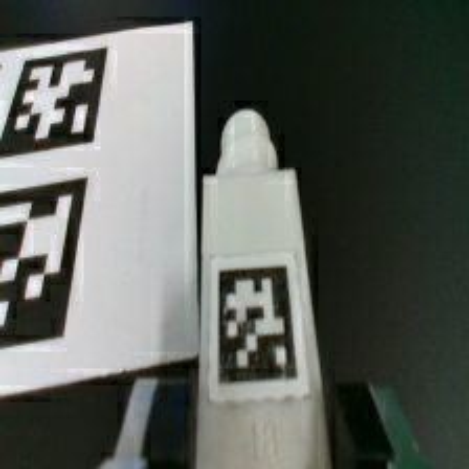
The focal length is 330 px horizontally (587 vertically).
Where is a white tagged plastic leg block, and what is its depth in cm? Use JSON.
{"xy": [260, 403], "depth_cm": 7.2}
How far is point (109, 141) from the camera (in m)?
0.164
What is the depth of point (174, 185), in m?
0.151
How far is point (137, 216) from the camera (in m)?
0.145
